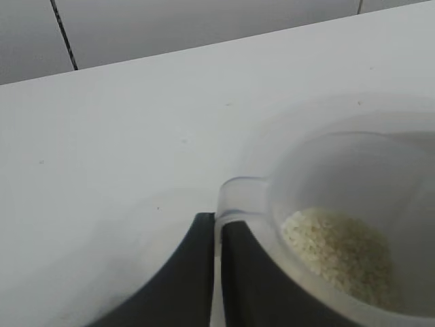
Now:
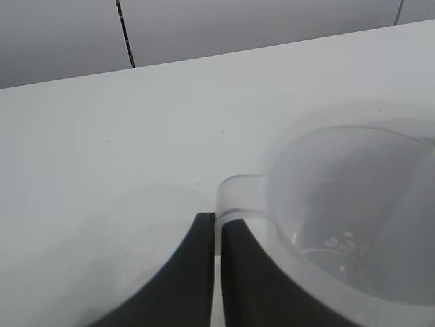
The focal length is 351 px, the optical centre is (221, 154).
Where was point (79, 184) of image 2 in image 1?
[3, 215]
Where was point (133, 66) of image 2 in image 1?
[75, 68]
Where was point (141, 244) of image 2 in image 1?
[84, 288]
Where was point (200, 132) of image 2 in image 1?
[156, 140]
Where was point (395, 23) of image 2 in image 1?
[358, 12]
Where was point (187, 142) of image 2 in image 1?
[141, 153]
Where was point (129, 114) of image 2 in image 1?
[68, 124]
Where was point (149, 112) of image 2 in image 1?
[94, 119]
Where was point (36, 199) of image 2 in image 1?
out of view
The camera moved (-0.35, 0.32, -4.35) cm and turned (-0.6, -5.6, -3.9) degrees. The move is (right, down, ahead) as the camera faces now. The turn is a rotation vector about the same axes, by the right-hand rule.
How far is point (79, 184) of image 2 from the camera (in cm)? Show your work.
Same point in image 1: (3, 215)
Lens distortion: small
Without the rotation = (3, 215) rotated by (0.6, 5.6, 3.9) degrees = (45, 195)
Shift in x = 45 - 79 = -34 px
Pixels from centre = 45 - 221 = -176 px
Depth = (focal length · move right - pixels from centre · move ahead) / shift = (351 · (-0.35) - (-176) · (-4.35)) / (-34) = (-122.85 - 765.6) / (-34) = -888.45 / (-34) = 26.1 cm
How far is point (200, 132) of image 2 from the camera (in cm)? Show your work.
Same point in image 1: (156, 140)
Lens distortion: small
Without the rotation = (156, 140) rotated by (0.6, 5.6, 3.9) degrees = (192, 133)
Shift in x = 192 - 200 = -8 px, too small to triangulate
Depth ≈ 30.6 cm
